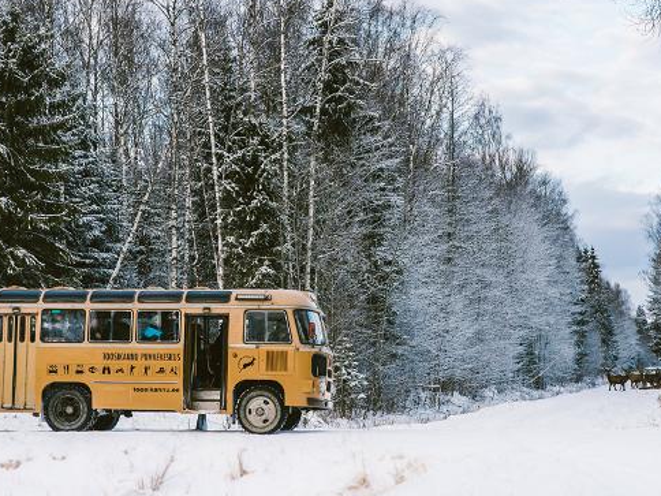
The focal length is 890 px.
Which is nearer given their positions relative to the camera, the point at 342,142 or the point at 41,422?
the point at 41,422

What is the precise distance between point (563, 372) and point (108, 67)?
4415 centimetres

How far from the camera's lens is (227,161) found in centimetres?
3086

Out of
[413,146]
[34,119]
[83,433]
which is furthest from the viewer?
[413,146]

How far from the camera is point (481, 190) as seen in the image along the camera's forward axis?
56.3 metres

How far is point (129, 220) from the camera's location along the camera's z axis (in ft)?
117

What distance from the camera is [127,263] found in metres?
35.9

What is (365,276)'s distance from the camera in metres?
35.3

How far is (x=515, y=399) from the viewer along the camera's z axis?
4621cm

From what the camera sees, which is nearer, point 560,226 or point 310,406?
point 310,406

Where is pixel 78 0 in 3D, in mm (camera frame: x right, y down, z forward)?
(-13005, -12758, 45750)

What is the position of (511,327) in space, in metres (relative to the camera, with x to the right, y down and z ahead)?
(11.32, 4.96, 55.44)

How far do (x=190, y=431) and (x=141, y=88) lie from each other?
2975 cm

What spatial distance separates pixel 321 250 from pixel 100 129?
17.2 m

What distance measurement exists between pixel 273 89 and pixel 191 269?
8244 millimetres

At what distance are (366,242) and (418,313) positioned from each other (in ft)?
23.4

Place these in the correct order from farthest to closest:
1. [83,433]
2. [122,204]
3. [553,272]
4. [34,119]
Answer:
1. [553,272]
2. [122,204]
3. [34,119]
4. [83,433]

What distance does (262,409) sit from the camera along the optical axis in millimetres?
16374

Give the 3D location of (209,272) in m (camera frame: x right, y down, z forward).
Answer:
(-5.14, 1.05, 37.65)

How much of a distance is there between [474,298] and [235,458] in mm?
39759

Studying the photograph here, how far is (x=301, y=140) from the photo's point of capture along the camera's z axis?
32.7 meters

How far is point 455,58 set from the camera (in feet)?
164

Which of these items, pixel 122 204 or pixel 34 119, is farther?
pixel 122 204
